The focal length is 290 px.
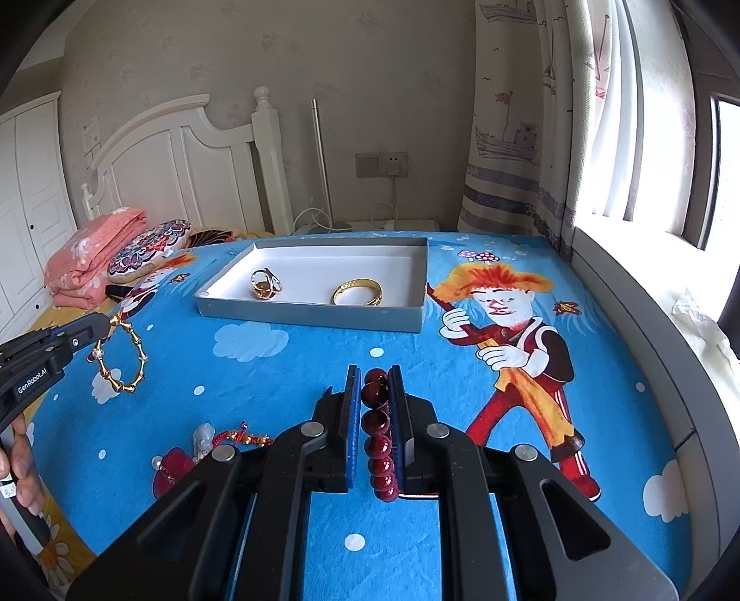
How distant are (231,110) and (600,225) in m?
1.183

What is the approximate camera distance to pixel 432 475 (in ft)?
0.197

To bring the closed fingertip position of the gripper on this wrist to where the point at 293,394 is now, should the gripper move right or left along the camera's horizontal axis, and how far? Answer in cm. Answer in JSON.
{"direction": "left", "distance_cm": 6.9}

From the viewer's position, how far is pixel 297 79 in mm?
725

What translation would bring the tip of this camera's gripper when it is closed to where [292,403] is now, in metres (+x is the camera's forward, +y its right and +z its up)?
(0.095, -0.067, -0.046)

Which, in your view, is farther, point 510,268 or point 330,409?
point 510,268

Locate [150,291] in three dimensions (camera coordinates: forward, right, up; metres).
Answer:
(0.415, -0.413, 0.026)

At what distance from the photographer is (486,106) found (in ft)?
1.675

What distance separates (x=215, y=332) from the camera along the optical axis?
0.310 m

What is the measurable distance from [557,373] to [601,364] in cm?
6.1

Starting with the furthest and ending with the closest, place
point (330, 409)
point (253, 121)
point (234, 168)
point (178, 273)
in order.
1. point (234, 168)
2. point (253, 121)
3. point (178, 273)
4. point (330, 409)

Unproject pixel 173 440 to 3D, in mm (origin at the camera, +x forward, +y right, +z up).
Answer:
(187, -177, -121)

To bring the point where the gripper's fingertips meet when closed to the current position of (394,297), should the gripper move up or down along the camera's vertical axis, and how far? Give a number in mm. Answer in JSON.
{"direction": "up", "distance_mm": 47}

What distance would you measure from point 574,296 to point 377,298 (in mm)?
261

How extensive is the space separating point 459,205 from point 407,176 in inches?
8.13

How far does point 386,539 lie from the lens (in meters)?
0.131

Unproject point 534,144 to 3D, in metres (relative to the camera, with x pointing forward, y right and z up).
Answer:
(0.487, 0.363, 0.359)

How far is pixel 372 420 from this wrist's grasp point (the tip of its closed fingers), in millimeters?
23

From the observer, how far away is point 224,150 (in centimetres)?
85.2

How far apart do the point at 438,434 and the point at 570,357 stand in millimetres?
241

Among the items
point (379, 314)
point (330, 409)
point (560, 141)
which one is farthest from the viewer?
point (560, 141)

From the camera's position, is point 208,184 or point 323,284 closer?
point 323,284

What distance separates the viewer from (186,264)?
1.569 feet

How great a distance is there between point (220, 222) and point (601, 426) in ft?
4.180

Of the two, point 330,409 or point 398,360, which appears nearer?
point 330,409

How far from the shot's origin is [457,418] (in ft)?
0.655

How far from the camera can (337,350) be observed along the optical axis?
10.71 inches
